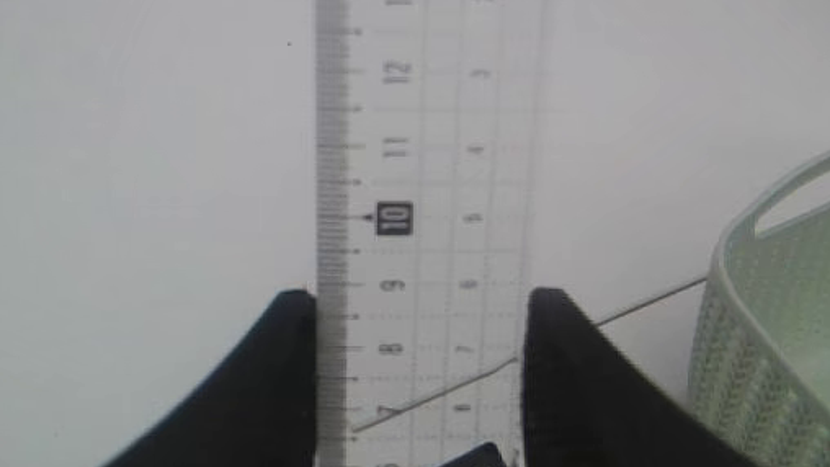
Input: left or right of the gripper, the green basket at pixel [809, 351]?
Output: Confirmed: right.
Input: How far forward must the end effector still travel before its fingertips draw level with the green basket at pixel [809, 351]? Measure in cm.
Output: 17.8 cm from the fingertips.
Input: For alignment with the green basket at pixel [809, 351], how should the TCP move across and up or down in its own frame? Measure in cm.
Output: Move the gripper 16.1 cm right and 12.9 cm down.
